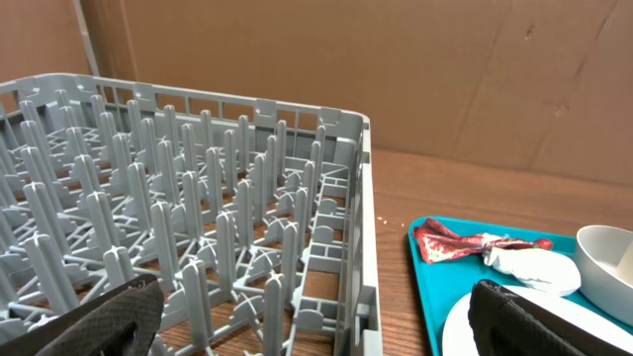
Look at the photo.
The gap from the gripper tips to the white tissue wad is around 0.322 m.
The gap from the gripper tips to the red wrapper is around 0.300 m.
